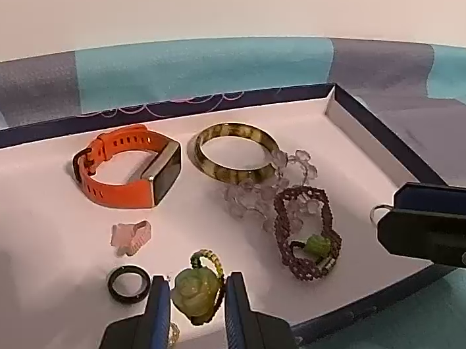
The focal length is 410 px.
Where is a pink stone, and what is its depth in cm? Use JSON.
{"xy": [132, 237], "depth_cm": 21.8}
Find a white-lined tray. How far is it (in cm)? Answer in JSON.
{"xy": [33, 234], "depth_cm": 22.4}
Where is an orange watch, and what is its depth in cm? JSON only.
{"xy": [119, 171], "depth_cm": 26.9}
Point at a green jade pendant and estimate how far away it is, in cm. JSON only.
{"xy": [195, 298], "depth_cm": 12.3}
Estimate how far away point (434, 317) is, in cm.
19.4
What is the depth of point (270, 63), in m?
0.371
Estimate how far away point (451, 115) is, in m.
0.373
